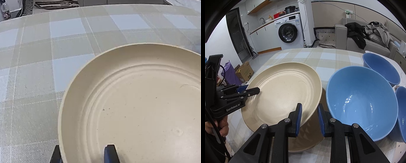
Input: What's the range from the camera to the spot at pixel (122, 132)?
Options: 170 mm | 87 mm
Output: 170 mm
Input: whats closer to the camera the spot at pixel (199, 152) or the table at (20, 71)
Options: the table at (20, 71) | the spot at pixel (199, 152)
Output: the spot at pixel (199, 152)
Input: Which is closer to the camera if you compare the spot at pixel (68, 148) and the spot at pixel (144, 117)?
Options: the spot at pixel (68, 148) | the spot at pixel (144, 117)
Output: the spot at pixel (68, 148)
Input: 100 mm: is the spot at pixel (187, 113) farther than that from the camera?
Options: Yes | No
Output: Yes
